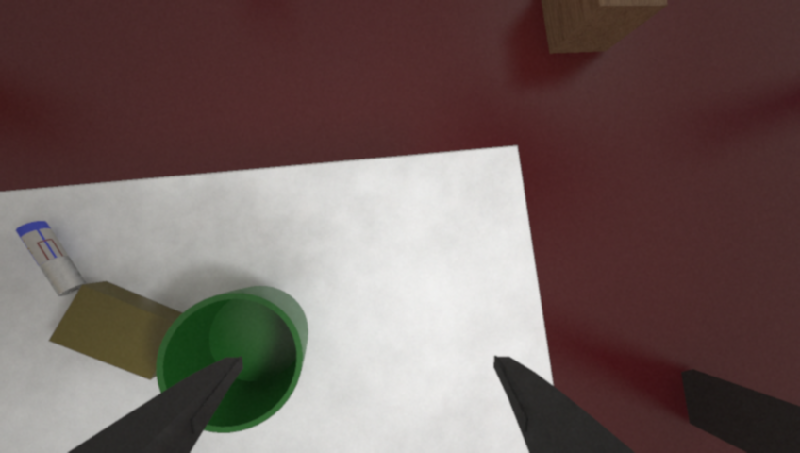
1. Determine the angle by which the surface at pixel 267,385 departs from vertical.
About 3 degrees.
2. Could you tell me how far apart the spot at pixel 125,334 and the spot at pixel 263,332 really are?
About 0.115m.
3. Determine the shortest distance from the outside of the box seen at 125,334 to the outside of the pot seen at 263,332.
About 0.012m.
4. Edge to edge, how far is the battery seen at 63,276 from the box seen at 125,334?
About 0.010m.
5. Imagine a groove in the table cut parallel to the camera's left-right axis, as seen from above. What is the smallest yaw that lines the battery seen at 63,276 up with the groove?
About 58 degrees.
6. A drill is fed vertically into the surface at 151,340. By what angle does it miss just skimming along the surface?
About 90 degrees.
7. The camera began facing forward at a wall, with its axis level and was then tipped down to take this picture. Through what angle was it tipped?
About 80 degrees.
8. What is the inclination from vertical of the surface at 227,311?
About 89 degrees.
